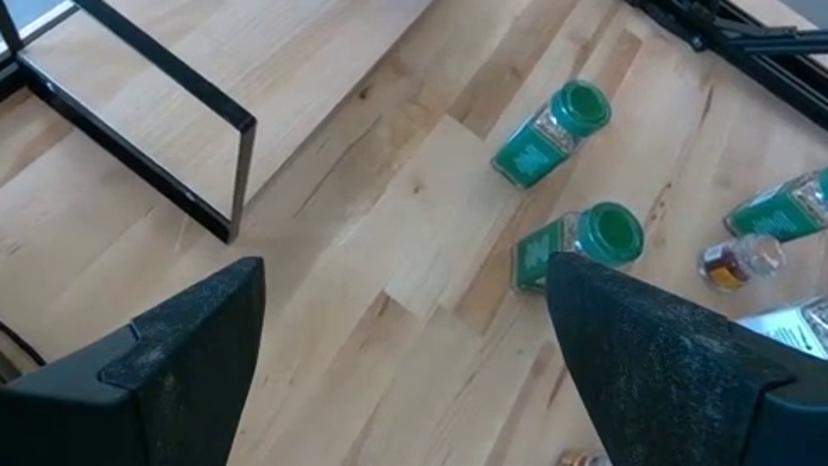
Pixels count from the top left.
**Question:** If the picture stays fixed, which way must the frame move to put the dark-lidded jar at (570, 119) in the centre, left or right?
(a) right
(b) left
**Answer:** (a) right

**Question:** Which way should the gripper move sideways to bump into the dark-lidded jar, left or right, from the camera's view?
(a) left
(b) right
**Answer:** (b) right

